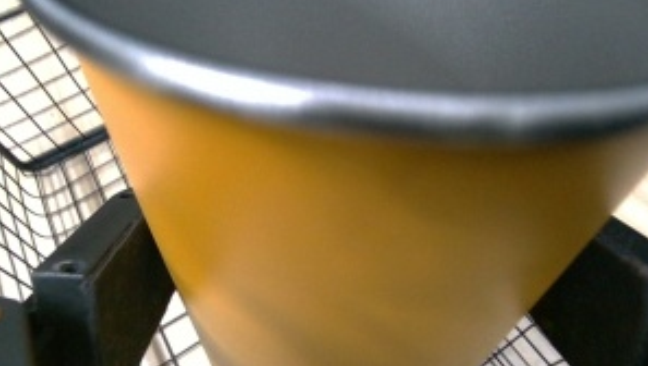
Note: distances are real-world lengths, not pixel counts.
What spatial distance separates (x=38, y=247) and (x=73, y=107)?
0.083m

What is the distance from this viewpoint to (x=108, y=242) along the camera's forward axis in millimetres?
70

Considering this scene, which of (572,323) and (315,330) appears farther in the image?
(572,323)

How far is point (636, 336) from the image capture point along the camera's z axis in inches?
2.70

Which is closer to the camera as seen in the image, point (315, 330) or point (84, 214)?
point (315, 330)

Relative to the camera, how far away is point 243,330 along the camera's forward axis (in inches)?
2.44

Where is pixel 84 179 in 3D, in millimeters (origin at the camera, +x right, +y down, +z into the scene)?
(-117, -2, 223)

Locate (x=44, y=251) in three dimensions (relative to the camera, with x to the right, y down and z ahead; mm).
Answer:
(-125, 31, 205)

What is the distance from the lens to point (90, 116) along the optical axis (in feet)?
0.805

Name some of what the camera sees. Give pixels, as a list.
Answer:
- yellow cup (358, 240)

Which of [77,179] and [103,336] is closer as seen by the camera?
[103,336]

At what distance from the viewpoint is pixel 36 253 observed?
0.204 metres

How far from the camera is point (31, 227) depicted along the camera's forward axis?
0.694 ft

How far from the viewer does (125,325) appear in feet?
0.238

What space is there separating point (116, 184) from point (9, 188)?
0.056 meters

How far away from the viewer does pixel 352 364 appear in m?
0.062

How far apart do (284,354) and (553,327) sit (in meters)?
0.052

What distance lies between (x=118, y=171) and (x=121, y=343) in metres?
0.170
